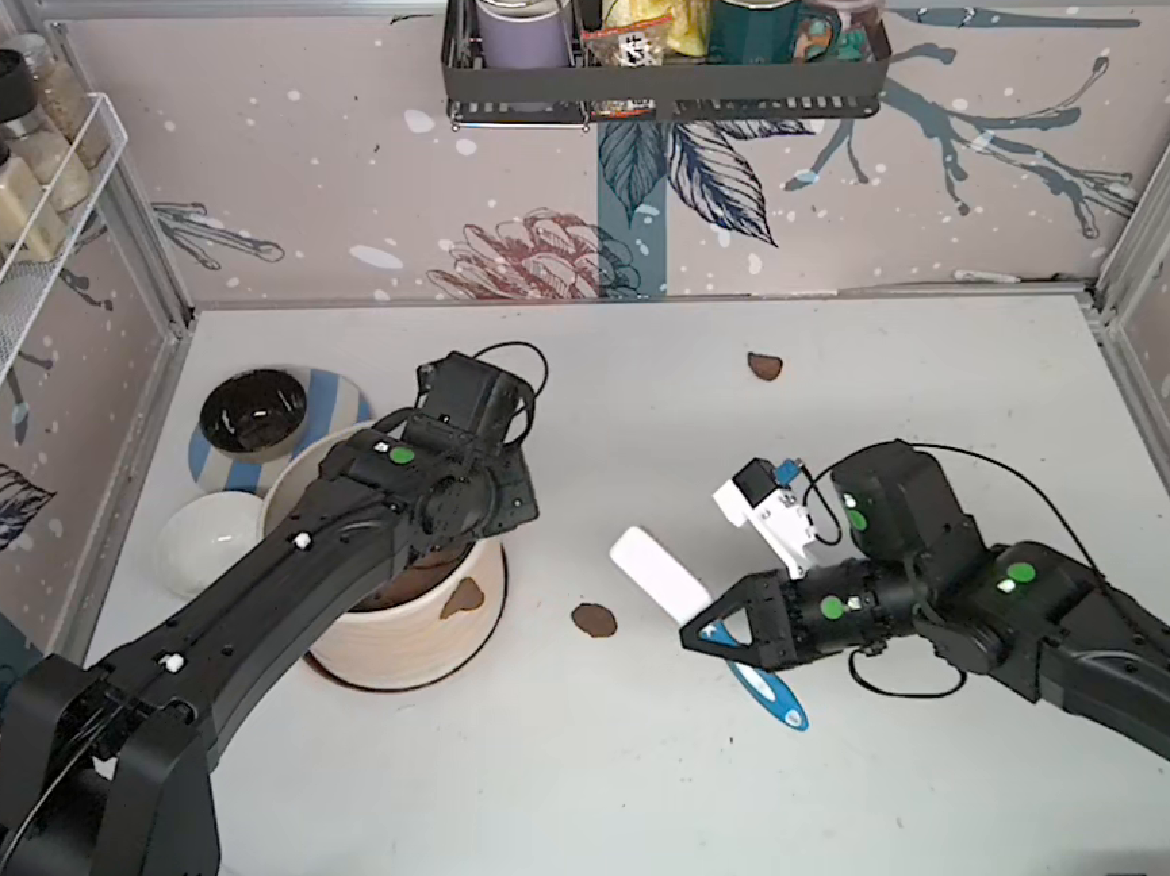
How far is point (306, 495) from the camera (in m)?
0.58
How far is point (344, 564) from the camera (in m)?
0.54
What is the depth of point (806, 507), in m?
0.71
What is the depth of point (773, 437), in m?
1.10
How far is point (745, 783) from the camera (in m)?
0.86
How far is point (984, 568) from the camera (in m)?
0.60
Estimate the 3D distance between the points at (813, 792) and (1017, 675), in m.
0.34
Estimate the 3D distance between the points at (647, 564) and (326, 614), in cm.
28.1
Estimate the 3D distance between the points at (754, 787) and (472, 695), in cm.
26.5
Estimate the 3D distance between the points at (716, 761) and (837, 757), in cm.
10.9
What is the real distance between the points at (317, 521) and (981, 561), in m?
0.41
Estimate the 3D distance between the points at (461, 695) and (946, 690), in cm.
44.6
